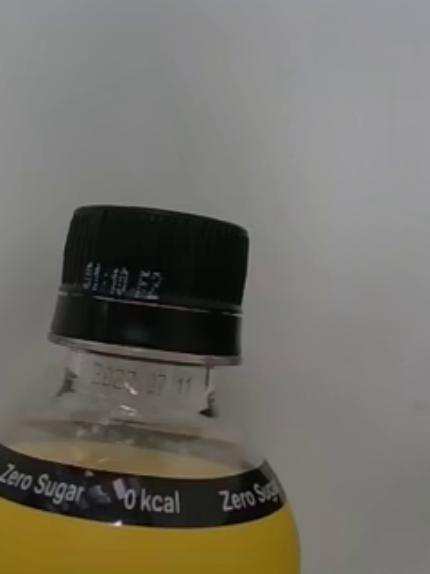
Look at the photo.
Between pixel (4, 108) and pixel (142, 537), the one that lies farther from the camera is pixel (4, 108).
In the real scene, pixel (33, 13) and pixel (142, 537) are separated by 4 inches, point to point.
The 3D distance between pixel (307, 311) and pixel (4, 108) comes to 3 inches.
Between pixel (307, 311) and pixel (33, 13), the greater distance from the camera belongs to pixel (307, 311).
The camera is separated from pixel (208, 235) by 4 inches.
